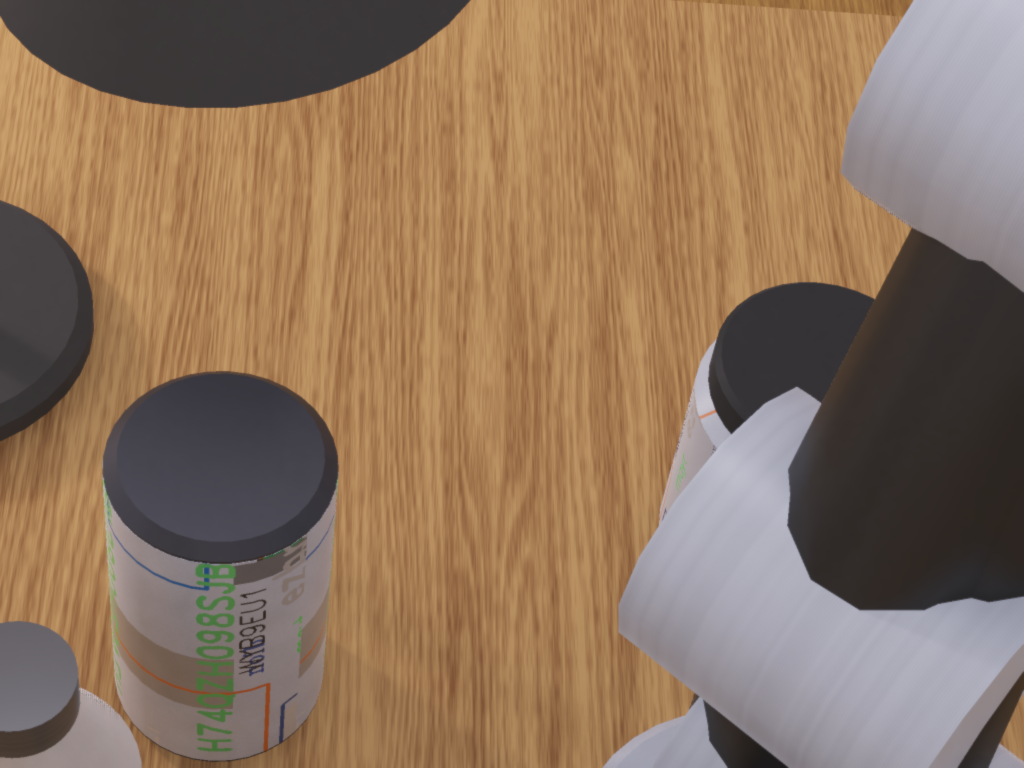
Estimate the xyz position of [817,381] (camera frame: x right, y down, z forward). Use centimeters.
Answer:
(9.4, -0.1, 72.1)

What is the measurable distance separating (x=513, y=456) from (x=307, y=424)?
16.3 cm

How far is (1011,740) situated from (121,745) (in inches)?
12.51

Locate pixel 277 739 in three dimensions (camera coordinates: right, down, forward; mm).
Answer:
(-73, 111, 730)

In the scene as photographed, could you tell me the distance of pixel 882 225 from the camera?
901 millimetres

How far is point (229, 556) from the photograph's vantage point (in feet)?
2.092

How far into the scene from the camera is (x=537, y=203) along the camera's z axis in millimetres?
889

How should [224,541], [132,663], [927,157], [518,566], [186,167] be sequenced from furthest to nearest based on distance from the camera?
[186,167], [518,566], [132,663], [224,541], [927,157]

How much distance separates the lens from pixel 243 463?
25.72 inches

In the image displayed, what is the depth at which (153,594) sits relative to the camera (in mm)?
659

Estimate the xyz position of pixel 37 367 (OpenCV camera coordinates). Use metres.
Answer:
(-0.162, -0.006, 0.795)

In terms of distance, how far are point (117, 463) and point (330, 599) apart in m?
0.142

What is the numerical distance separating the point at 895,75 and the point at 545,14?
48.5cm

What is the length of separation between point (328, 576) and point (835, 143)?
1.094 feet

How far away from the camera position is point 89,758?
0.572m

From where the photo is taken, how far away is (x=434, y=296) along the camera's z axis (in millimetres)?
856

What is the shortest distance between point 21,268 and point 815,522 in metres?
0.374

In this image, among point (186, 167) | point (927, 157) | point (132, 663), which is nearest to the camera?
point (927, 157)

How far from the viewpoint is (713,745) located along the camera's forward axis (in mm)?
610

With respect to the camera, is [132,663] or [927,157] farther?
[132,663]

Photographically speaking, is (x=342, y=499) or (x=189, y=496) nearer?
(x=189, y=496)

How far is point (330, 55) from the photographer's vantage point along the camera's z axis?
60.8cm
